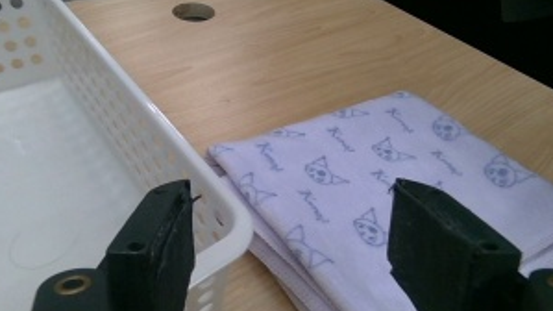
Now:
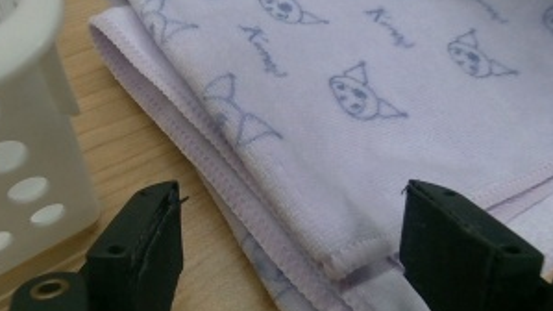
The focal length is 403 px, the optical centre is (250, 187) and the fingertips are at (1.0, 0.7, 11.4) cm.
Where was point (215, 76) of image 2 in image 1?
[292, 227]
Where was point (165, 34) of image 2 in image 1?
[257, 199]
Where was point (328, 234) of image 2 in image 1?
out of view
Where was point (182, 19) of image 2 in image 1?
[265, 189]
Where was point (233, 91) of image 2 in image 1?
[304, 236]
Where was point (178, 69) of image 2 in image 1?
[267, 221]
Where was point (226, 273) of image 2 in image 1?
out of view
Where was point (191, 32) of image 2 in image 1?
[273, 198]
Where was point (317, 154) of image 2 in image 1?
[353, 271]
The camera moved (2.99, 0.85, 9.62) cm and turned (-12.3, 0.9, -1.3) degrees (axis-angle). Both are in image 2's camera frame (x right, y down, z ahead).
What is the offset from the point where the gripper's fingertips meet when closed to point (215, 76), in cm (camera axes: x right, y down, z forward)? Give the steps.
Match in image 1: (292, 227)
Lens distortion: small
With the camera's turn undone = (292, 227) rotated by (12.3, -0.9, 1.3) degrees = (286, 141)
Parallax in x = 286 - 215 = 71 px
Pixels from centre = 286 - 250 = 36 px
Depth = (focal length × move right - pixels from centre × move ahead) / parallax = (403 × 2.99 - 36 × 9.62) / 71 = (1204.97 - 346.32) / 71 = 858.65 / 71 = 12.1 cm
Right of the camera = (x - centre x) × depth / focal length = (215 - 250) × 12.1 / 403 = -1.1 cm
Down from the camera = (y - centre y) × depth / focal length = (76 - 187) × 12.1 / 403 = -3.3 cm
From the fingertips = (right, down, depth) - fingertips = (-1.1, -3.3, 12.1) - (1.0, 0.7, 11.4) = (-2.1, -4.0, 0.7) cm
Between the fingers? no
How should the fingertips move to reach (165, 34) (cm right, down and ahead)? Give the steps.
Match in image 1: (257, 199)
Lens distortion: small
With the camera's turn undone = (257, 199) rotated by (12.3, -0.9, 1.3) degrees = (251, 112)
Parallax in x = 251 - 165 = 86 px
Pixels from centre = 251 - 250 = 1 px
Depth = (focal length × move right - pixels from centre × move ahead) / parallax = (403 × 2.99 - 1 × 9.62) / 86 = (1204.97 - 9.62) / 86 = 1195.35 / 86 = 13.9 cm
Right of the camera = (x - centre x) × depth / focal length = (165 - 250) × 13.9 / 403 = -2.9 cm
Down from the camera = (y - centre y) × depth / focal length = (34 - 187) × 13.9 / 403 = -5.3 cm
From the fingertips = (right, down, depth) - fingertips = (-2.9, -5.3, 13.9) - (1.0, 0.7, 11.4) = (-3.9, -6.0, 2.5) cm
Between the fingers? no
